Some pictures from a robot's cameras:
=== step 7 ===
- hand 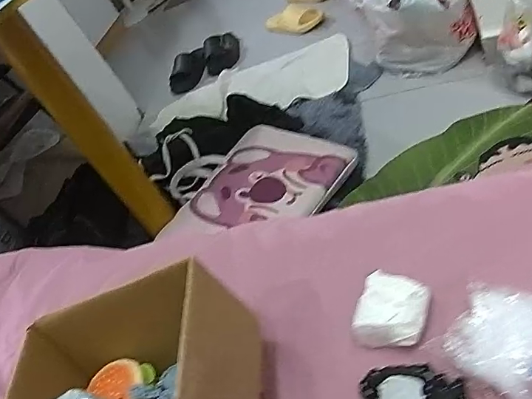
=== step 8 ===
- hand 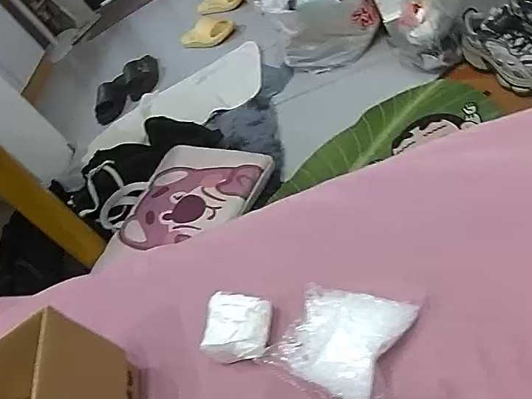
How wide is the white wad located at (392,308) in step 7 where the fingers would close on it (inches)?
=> about 1.8 inches
